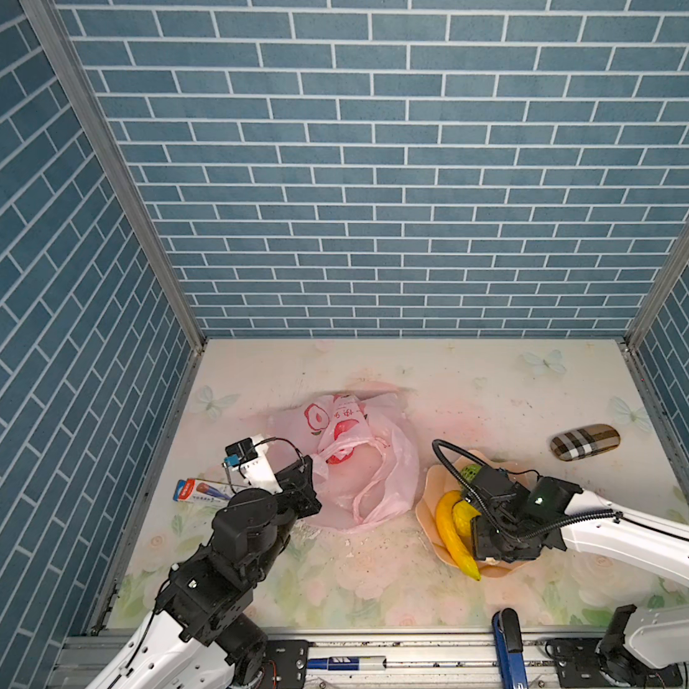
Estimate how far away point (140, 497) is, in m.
0.993
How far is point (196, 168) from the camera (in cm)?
91.5
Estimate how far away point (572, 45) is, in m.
0.756
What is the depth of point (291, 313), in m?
1.210
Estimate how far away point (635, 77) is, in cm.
79.6
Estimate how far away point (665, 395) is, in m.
1.151
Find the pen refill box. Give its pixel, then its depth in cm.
(184, 489), 94.1 cm
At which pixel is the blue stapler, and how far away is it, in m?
(507, 621), 0.764 m
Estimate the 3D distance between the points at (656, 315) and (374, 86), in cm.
87.5
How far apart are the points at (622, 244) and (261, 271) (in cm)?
84.7
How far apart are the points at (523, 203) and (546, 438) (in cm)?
51.8
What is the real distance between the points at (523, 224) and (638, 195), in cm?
23.8
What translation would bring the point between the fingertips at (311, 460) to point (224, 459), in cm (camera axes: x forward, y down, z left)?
-12.7, -2.4, 9.2
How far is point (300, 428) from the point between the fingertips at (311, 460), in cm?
18.7
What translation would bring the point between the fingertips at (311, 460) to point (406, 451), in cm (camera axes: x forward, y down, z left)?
13.0, 0.6, -15.6
